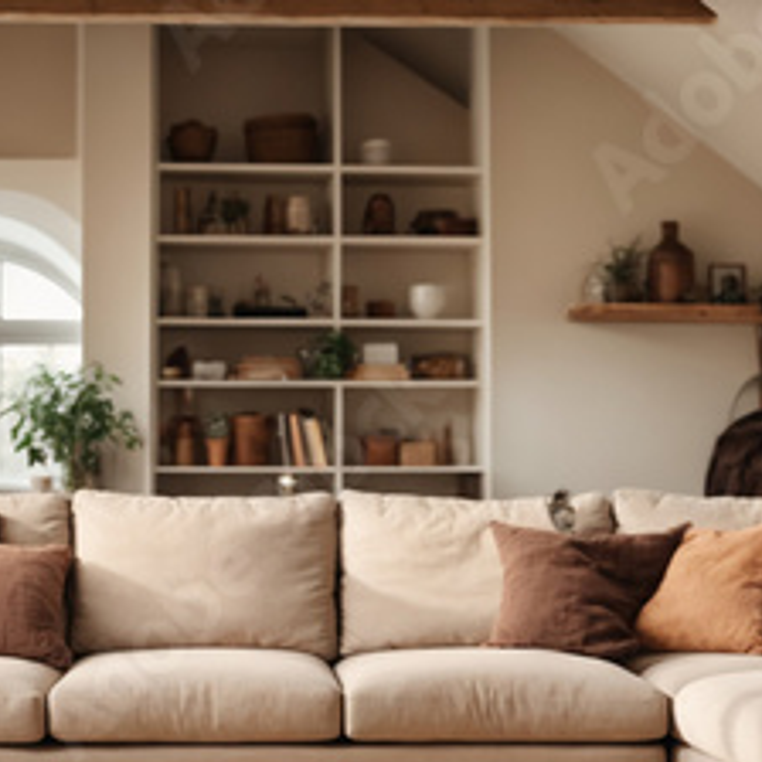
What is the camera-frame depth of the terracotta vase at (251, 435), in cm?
725.8
